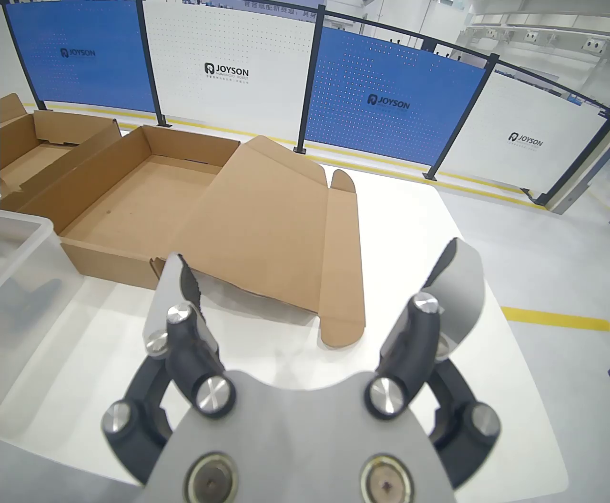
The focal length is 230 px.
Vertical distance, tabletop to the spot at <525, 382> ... 0.0 centimetres
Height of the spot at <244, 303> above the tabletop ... 0.0 centimetres
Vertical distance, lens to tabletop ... 28.4 centimetres
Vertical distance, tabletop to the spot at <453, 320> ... 21.7 centimetres
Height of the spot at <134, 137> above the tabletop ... 5.2 centimetres
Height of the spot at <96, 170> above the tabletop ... 4.1 centimetres
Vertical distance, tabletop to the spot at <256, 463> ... 21.6 centimetres
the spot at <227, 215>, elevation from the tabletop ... 5.6 centimetres
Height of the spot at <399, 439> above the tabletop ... 22.0 centimetres
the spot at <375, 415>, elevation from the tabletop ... 22.0 centimetres
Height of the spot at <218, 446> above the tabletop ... 21.4 centimetres
